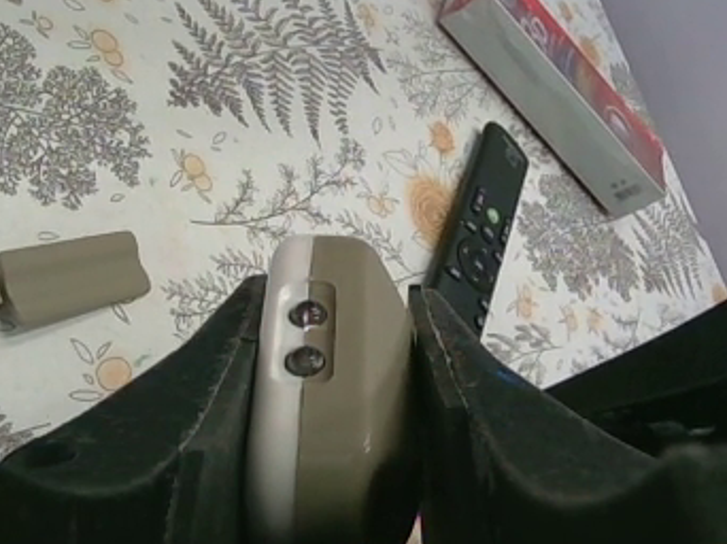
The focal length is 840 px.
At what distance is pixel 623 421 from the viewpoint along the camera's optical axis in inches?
6.48

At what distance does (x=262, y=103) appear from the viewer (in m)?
0.374

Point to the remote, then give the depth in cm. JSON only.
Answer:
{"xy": [330, 389], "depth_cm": 10.1}

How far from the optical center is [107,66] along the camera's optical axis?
31.7 centimetres

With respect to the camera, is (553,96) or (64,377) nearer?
(64,377)

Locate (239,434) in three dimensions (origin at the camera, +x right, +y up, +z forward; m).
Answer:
(-0.014, -0.018, 0.097)

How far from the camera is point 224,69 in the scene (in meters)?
0.362

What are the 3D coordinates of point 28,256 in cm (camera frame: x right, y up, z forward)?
(-10.4, 0.5, 25.8)

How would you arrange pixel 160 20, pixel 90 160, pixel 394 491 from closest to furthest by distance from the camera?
pixel 394 491 → pixel 90 160 → pixel 160 20

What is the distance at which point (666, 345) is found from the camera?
169mm

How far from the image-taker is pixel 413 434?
110 millimetres

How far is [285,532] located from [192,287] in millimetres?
225

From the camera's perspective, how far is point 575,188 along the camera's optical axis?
0.568 meters

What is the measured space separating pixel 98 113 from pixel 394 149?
6.79 inches

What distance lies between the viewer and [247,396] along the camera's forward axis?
103mm

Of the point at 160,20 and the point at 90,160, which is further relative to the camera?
the point at 160,20

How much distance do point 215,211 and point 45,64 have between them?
3.31 inches

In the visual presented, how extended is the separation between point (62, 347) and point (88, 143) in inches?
3.05
